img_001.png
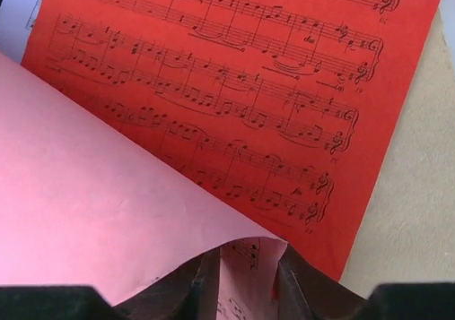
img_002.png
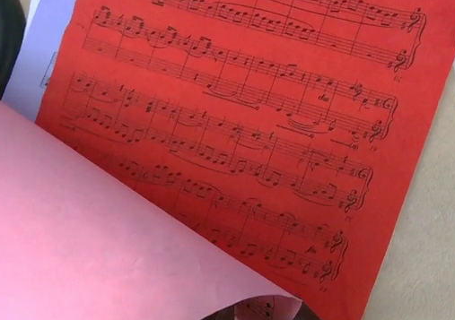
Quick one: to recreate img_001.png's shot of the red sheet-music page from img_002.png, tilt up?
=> no
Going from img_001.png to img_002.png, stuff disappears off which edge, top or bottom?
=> bottom
